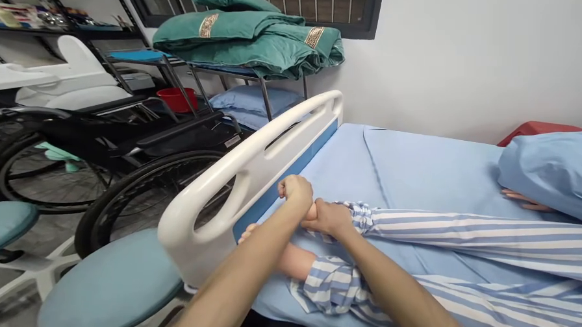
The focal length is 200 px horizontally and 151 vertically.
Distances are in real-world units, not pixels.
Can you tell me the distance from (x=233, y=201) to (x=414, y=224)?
0.41 metres

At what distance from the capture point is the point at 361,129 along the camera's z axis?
947 millimetres

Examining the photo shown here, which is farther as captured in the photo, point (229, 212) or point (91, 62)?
point (91, 62)

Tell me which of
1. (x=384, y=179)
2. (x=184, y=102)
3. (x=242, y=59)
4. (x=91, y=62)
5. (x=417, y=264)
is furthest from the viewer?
(x=184, y=102)

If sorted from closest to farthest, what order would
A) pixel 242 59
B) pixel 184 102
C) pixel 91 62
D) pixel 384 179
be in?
pixel 384 179, pixel 242 59, pixel 91 62, pixel 184 102

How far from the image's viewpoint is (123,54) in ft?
5.32

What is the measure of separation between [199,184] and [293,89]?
134.5cm

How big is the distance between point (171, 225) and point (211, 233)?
0.09 meters

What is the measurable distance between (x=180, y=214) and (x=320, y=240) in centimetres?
32.0

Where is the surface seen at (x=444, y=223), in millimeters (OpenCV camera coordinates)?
(358, 188, 431)

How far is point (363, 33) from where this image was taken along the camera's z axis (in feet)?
3.29

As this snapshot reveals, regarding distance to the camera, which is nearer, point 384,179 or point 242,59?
point 384,179

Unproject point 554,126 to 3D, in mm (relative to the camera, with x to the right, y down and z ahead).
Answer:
(1506, -264, 840)

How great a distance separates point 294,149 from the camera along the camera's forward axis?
0.60 m

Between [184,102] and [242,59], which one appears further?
[184,102]

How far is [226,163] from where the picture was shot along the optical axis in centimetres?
40.4

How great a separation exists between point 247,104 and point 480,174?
4.487 feet

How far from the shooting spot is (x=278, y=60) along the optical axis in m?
0.82

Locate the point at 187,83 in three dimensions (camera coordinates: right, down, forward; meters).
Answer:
(-0.996, -1.063, 2.163)

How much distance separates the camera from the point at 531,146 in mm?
467

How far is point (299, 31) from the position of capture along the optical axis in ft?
2.84

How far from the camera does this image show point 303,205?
0.39 m

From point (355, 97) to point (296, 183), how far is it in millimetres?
1381
